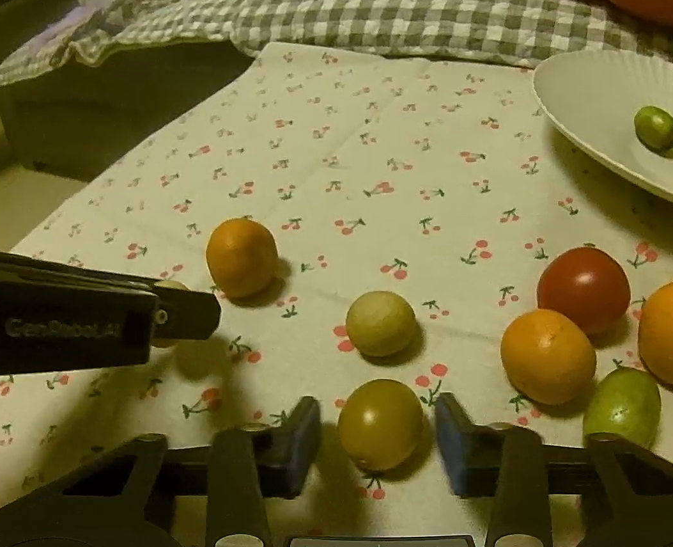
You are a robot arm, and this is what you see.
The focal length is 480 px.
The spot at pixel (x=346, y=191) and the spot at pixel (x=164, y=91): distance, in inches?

20.1

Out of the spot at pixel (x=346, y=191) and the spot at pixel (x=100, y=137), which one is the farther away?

spot at pixel (x=100, y=137)

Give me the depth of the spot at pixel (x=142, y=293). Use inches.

4.5

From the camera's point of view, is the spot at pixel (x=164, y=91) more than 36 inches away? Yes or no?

No.

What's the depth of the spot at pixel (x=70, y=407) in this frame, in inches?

7.5

